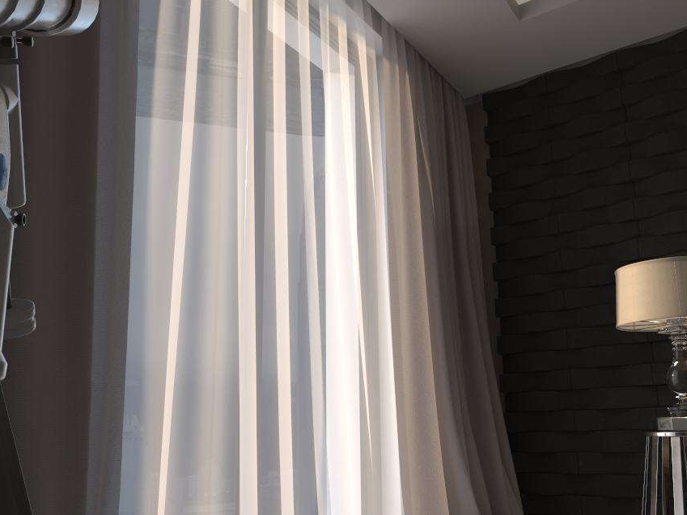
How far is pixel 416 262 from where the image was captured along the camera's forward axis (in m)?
3.20

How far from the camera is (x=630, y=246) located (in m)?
3.33

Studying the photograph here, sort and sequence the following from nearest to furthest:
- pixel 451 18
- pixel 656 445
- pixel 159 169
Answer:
pixel 159 169, pixel 656 445, pixel 451 18

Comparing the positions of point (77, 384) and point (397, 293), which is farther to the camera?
point (397, 293)

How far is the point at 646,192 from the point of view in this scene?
11.0ft

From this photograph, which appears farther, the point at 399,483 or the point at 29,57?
the point at 399,483

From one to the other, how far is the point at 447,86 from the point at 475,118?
1.17 ft

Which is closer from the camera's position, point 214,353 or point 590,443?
point 214,353

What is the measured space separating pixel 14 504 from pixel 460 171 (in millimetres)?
3377

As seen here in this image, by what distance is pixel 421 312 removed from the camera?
315 centimetres

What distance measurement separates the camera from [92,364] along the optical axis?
1615 mm

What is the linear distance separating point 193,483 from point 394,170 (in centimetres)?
170

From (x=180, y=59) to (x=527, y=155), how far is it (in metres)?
2.27

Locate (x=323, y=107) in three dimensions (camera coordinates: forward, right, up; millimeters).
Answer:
(2762, -75, 582)

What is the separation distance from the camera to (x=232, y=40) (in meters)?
2.35

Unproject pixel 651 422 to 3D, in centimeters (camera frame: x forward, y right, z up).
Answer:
(314, 140, -75)

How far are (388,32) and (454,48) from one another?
0.39 meters

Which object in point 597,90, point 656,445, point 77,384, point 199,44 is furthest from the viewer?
point 597,90

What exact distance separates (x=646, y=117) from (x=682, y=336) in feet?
4.15

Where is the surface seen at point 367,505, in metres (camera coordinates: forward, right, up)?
(2.71, 0.09, -0.94)

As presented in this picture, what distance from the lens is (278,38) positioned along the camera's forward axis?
2517 millimetres

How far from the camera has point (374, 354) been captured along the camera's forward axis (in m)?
2.92

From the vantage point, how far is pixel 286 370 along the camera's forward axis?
2.29 meters
